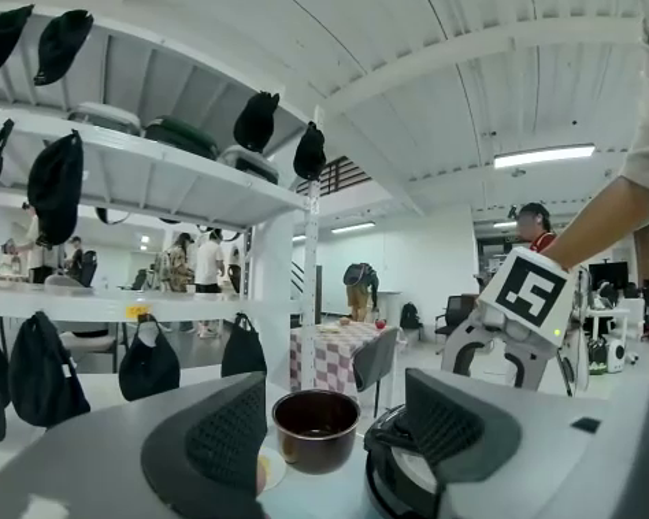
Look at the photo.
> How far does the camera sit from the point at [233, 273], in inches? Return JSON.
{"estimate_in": 108.6}
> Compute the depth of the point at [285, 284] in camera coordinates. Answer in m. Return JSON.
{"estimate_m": 1.294}
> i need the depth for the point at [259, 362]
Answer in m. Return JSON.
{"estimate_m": 0.567}
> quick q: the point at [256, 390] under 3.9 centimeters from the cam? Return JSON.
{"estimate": false}
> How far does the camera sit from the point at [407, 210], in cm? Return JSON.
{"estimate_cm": 443.8}
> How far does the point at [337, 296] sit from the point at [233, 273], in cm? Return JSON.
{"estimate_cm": 297.9}
